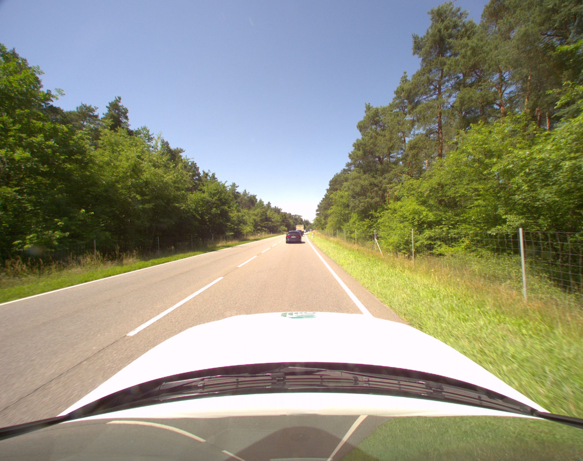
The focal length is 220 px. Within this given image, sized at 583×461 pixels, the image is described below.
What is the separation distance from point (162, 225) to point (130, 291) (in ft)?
46.2

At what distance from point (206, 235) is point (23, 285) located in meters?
27.3

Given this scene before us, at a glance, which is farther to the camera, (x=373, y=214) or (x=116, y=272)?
(x=373, y=214)

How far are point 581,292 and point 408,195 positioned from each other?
15343 mm

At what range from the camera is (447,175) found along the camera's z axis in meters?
15.2

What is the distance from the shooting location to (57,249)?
32.7 feet

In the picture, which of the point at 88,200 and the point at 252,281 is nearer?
the point at 252,281

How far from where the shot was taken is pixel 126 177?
1467 centimetres

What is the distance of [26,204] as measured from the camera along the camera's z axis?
34.8 ft

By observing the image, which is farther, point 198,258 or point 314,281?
point 198,258

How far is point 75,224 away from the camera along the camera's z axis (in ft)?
36.2

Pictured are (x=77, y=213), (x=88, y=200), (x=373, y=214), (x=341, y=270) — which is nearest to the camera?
(x=341, y=270)

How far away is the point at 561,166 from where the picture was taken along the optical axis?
188 inches

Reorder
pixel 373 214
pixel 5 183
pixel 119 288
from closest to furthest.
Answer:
pixel 119 288 → pixel 5 183 → pixel 373 214

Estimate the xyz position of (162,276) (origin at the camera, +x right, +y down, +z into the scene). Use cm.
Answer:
(-468, 162, 765)

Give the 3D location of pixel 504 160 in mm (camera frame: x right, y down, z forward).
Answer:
(6540, -2116, 6820)

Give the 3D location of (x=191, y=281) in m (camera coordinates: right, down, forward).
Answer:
(-3.27, 1.60, 6.83)

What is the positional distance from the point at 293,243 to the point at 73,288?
19.4 m

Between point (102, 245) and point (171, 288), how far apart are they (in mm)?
11560

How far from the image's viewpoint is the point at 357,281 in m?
6.41

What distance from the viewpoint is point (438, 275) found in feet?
20.2

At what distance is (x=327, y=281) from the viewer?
641 cm

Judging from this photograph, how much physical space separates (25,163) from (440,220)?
2427 centimetres
